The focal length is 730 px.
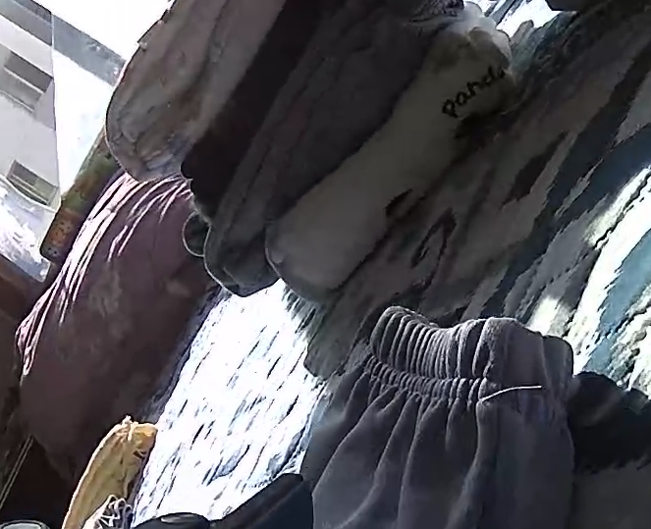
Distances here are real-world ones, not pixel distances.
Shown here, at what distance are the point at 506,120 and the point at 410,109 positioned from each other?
6.2cm

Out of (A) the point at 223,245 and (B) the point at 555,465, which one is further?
(A) the point at 223,245

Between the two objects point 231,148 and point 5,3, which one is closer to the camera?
point 231,148

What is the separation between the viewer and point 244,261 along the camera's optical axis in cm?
52.9

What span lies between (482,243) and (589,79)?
9.3 centimetres

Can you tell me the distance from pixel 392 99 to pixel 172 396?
2.512ft

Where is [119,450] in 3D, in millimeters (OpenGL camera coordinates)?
(-302, -256, -995)

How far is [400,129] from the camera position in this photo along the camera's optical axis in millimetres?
428

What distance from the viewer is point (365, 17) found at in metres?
0.437

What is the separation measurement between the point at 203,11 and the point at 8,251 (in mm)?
1742

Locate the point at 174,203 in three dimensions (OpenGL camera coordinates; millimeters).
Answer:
(-300, 120, -1424)

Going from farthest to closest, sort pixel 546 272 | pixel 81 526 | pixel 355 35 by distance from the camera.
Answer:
1. pixel 81 526
2. pixel 355 35
3. pixel 546 272

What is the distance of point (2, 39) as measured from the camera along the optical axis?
1835 mm

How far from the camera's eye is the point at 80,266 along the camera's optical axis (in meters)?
1.470

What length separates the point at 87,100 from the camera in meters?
1.844

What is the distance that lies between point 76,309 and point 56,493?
621mm

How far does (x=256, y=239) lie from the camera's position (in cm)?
52.2

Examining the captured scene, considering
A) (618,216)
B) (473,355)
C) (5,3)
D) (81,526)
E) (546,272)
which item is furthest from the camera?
(5,3)

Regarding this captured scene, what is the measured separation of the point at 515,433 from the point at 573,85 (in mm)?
232

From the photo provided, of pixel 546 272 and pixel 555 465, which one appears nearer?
pixel 555 465

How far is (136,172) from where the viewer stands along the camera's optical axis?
0.552m

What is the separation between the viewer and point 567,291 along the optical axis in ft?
0.753

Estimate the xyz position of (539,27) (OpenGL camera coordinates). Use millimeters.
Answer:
(132, 154, -440)
